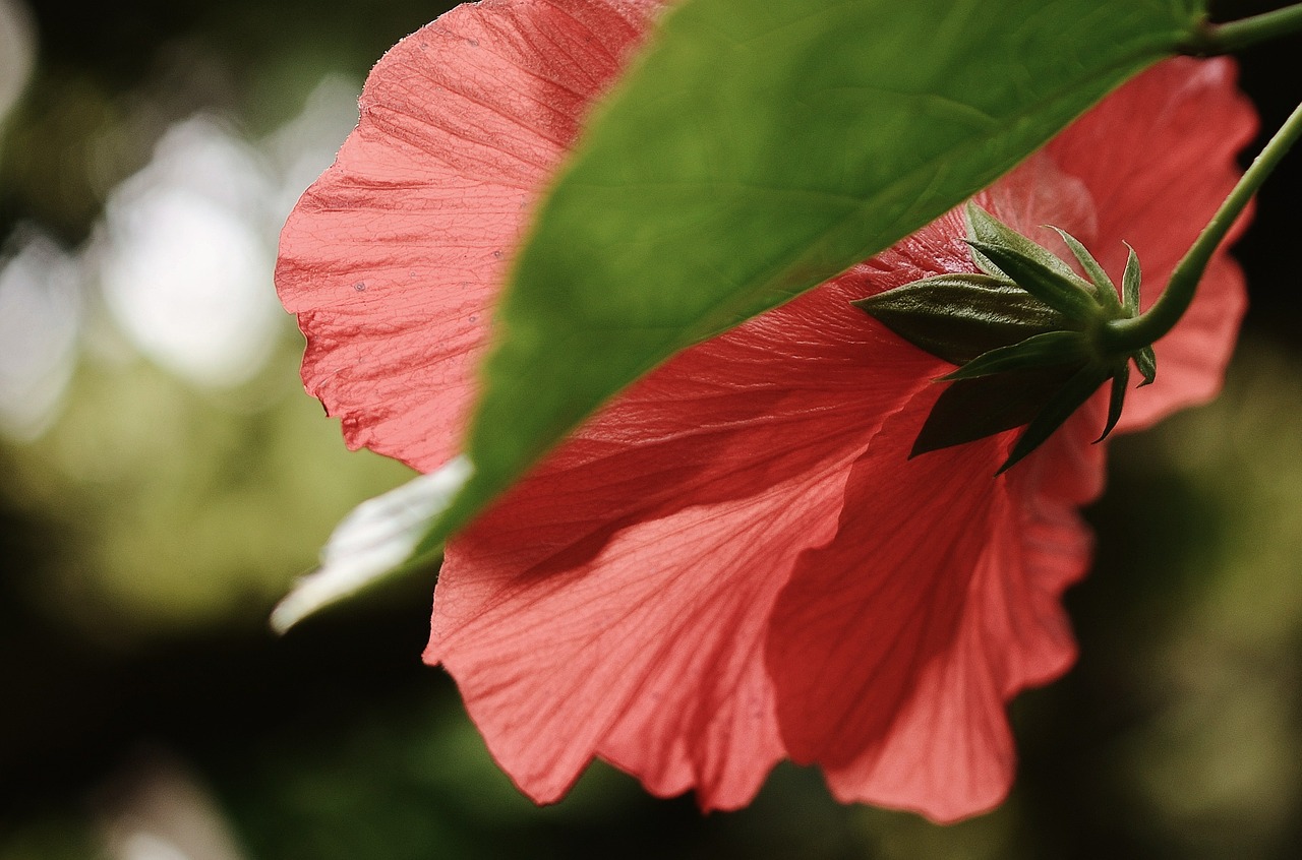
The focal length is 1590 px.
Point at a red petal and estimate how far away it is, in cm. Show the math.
Location: (668, 557)
Opposite edges: (508, 772), (864, 288)
Apparent span = sqrt((864 - 508)^2 + (772 - 288)^2) = 601 px
True span ≈ 5.8 cm
Depth = focal length * true span / apparent span = 1590 * 5.8 / 601 = 15.3 cm
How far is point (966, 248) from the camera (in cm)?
15.1
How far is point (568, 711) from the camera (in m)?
0.159
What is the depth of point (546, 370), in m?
0.095
